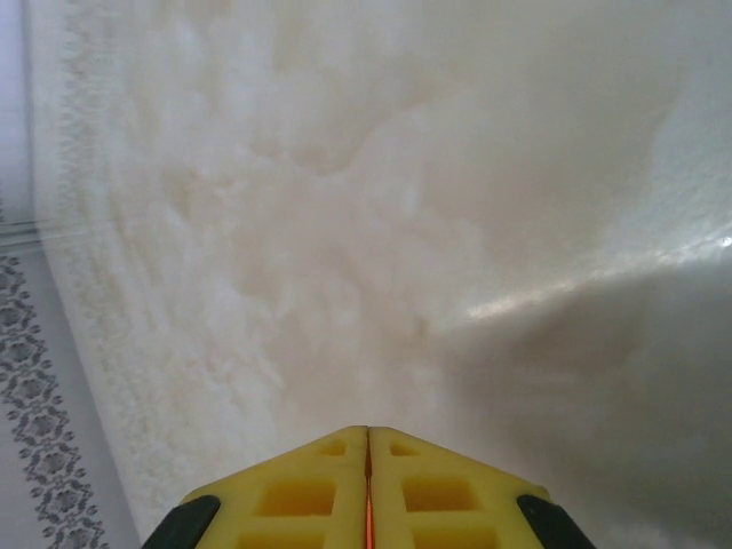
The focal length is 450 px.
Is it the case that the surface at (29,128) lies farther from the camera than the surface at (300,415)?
Yep
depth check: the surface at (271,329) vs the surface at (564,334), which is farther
The surface at (271,329)
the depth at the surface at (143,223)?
~26.1 cm
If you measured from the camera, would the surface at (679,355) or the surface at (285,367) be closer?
The surface at (679,355)
